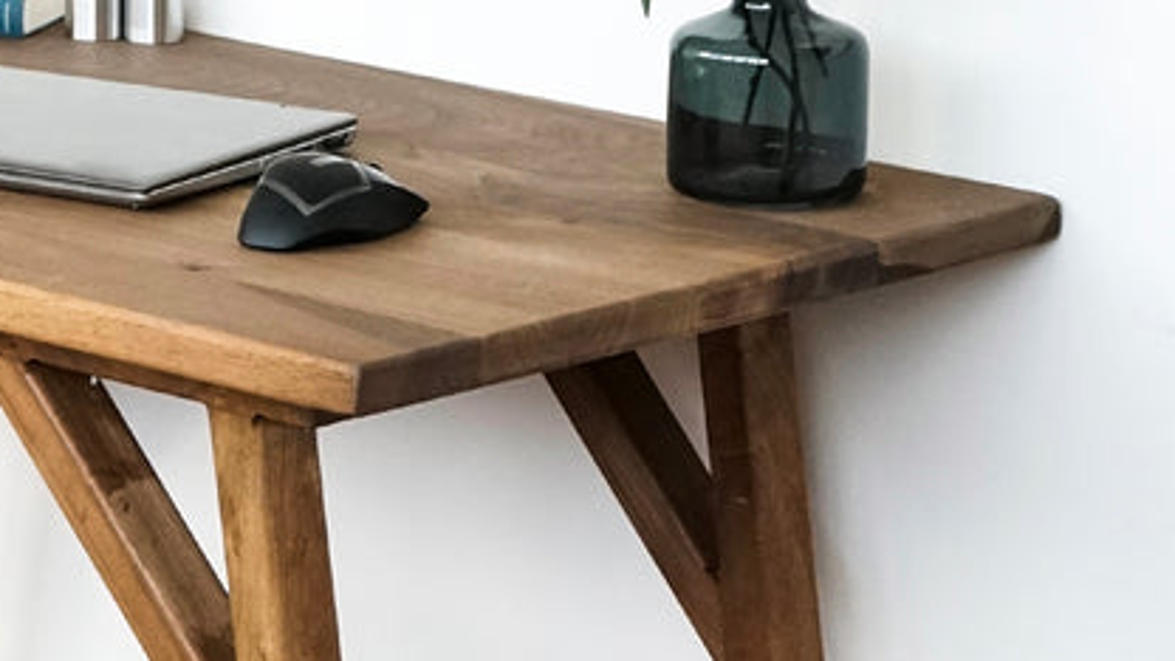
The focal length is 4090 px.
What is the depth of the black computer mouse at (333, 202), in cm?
223.0
